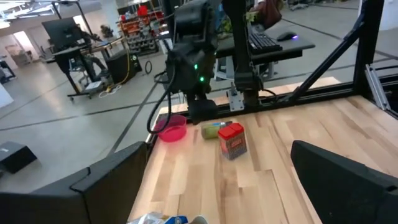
The side-to-side move that centers the gripper on the box at (x=233, y=140) is 7.5 centimeters right.
The fingertips would draw even with the box at (x=233, y=140) after a forward move of 38.1 centimeters.
